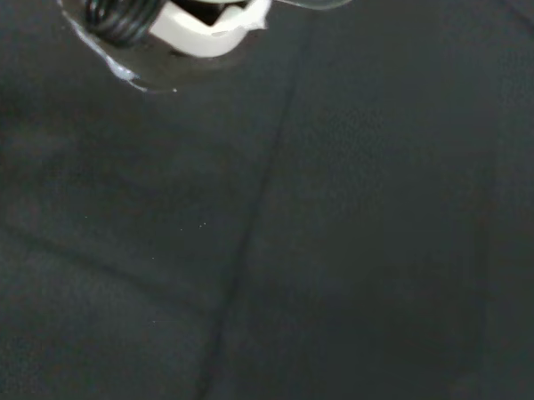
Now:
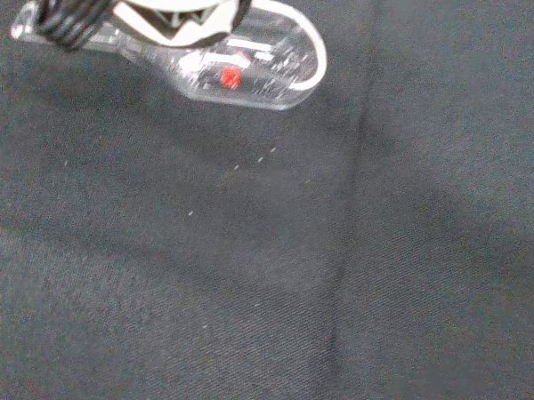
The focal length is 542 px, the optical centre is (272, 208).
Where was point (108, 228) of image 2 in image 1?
[106, 256]
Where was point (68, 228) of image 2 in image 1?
[84, 253]
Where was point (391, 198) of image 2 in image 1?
[264, 257]
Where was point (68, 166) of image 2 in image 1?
[87, 215]
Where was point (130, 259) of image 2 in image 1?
[116, 275]
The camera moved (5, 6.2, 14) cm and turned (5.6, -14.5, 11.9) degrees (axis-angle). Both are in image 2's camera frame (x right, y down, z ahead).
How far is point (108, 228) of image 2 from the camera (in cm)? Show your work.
Match in image 1: (106, 256)
Lens distortion: small
With the camera's turn undone = (106, 256) rotated by (-5.6, 14.5, -11.9) degrees = (264, 325)
Disparity in x = 264 − 108 = 156 px
Pixels from centre = 264 − 272 = -8 px
Depth = (focal length × move right − pixels from centre × move ahead) / disparity = (542 × 5 − (-8) × 14) / 156 = (2710 − (-112)) / 156 = 2822 / 156 = 18.1 cm
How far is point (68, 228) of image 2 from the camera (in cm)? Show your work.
Match in image 1: (84, 253)
Lens distortion: small
With the camera's turn undone = (84, 253) rotated by (-5.6, 14.5, -11.9) degrees = (244, 326)
Disparity in x = 244 − 68 = 176 px
Pixels from centre = 244 − 272 = -28 px
Depth = (focal length × move right − pixels from centre × move ahead) / disparity = (542 × 5 − (-28) × 14) / 176 = (2710 − (-392)) / 176 = 3102 / 176 = 17.6 cm
